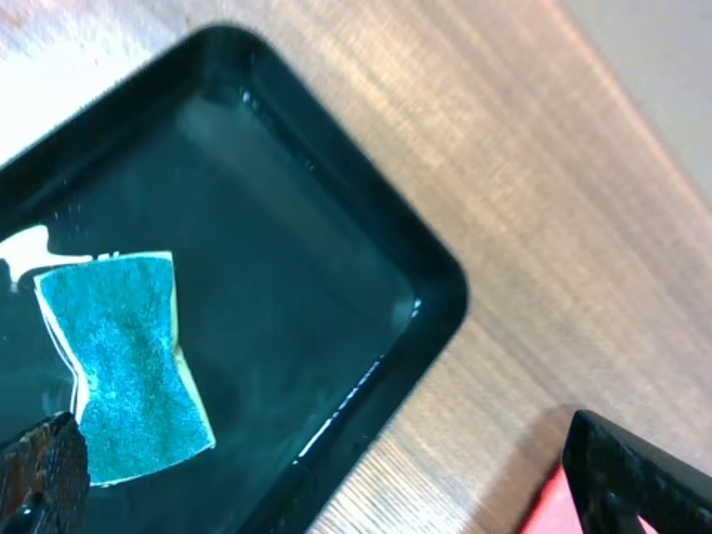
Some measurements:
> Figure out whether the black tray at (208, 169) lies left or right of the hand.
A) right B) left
B
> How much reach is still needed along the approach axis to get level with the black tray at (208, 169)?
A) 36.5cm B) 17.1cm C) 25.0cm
B
